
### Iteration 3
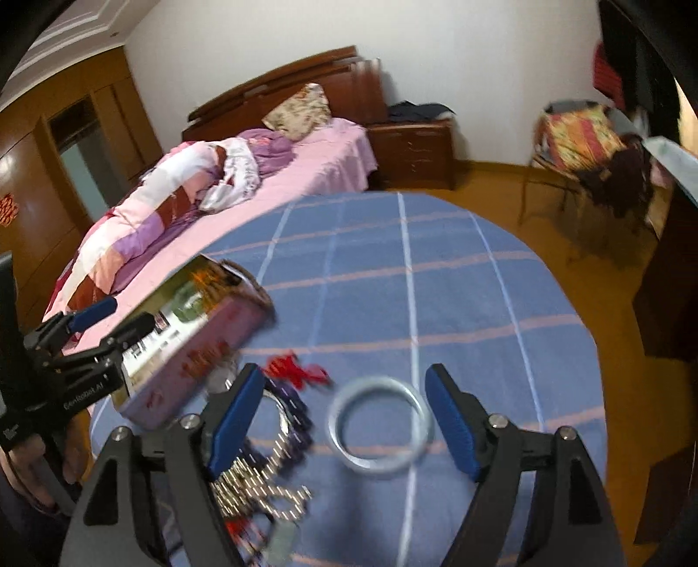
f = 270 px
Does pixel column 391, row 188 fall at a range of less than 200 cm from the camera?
yes

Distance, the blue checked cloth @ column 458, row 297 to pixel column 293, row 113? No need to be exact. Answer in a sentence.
The blue checked cloth @ column 458, row 297 and pixel column 293, row 113 sit about 177 cm from each other.

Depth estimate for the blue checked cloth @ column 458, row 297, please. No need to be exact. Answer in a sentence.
The blue checked cloth @ column 458, row 297 has a depth from the camera of 23 cm.

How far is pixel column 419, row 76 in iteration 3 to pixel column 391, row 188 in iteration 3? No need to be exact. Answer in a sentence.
The distance of pixel column 419, row 76 in iteration 3 from pixel column 391, row 188 in iteration 3 is about 90 cm.

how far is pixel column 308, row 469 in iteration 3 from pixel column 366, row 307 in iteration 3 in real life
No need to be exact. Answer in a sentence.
Going straight from pixel column 366, row 307 in iteration 3 to pixel column 308, row 469 in iteration 3 covers 16 cm.


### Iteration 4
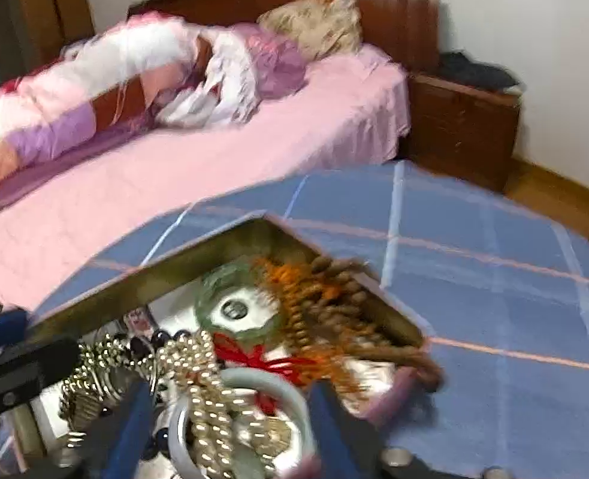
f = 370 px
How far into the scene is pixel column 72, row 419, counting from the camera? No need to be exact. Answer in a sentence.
The camera is separated from pixel column 72, row 419 by 16 cm.

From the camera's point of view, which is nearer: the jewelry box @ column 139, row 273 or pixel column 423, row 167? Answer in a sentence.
Of pixel column 423, row 167 and the jewelry box @ column 139, row 273, the one nearer the lens is the jewelry box @ column 139, row 273.


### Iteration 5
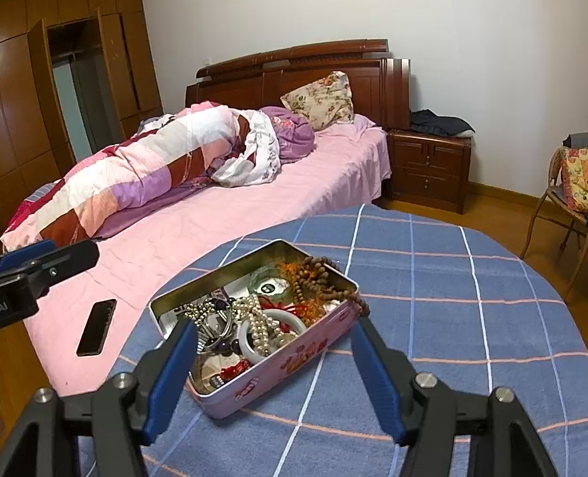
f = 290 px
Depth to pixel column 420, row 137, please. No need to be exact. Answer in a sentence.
Pixel column 420, row 137 sits 157 cm from the camera.

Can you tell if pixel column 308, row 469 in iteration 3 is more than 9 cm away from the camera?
yes

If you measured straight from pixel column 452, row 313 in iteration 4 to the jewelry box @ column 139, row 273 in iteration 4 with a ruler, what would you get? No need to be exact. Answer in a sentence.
The Euclidean distance from pixel column 452, row 313 in iteration 4 to the jewelry box @ column 139, row 273 in iteration 4 measures 21 cm.

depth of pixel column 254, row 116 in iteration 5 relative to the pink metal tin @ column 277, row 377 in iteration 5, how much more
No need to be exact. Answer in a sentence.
Depth-wise, pixel column 254, row 116 in iteration 5 exceeds the pink metal tin @ column 277, row 377 in iteration 5 by 106 cm.

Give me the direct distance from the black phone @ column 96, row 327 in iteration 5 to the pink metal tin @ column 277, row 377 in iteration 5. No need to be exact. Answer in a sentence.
The 3D distance between the black phone @ column 96, row 327 in iteration 5 and the pink metal tin @ column 277, row 377 in iteration 5 comes to 50 cm.

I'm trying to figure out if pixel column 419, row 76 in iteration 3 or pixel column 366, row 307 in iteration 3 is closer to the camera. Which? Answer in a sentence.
Between pixel column 419, row 76 in iteration 3 and pixel column 366, row 307 in iteration 3, the one more in the foreground is pixel column 366, row 307 in iteration 3.

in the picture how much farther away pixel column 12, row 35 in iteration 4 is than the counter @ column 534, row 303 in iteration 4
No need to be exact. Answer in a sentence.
The front-to-back separation from the counter @ column 534, row 303 in iteration 4 back to pixel column 12, row 35 in iteration 4 is 171 cm.

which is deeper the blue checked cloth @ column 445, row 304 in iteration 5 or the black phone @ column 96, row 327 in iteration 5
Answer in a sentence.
Comparing the black phone @ column 96, row 327 in iteration 5 and the blue checked cloth @ column 445, row 304 in iteration 5, the more distant object is the black phone.

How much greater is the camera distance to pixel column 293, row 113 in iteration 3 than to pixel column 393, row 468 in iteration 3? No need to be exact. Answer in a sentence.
The range offset of pixel column 293, row 113 in iteration 3 beyond pixel column 393, row 468 in iteration 3 is 129 cm.

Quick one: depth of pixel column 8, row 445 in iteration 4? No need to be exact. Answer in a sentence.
The distance between the lens and pixel column 8, row 445 in iteration 4 is 14 cm.

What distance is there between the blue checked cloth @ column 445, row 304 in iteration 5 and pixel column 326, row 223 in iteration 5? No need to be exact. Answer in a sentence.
Measured in 3D, the distance from the blue checked cloth @ column 445, row 304 in iteration 5 to pixel column 326, row 223 in iteration 5 is 24 cm.

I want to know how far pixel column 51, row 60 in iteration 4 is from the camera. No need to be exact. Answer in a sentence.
The distance from the camera to pixel column 51, row 60 in iteration 4 is 220 cm.

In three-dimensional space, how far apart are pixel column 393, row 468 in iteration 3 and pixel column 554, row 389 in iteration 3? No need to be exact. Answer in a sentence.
Pixel column 554, row 389 in iteration 3 lies at a distance from pixel column 393, row 468 in iteration 3 of about 13 cm.

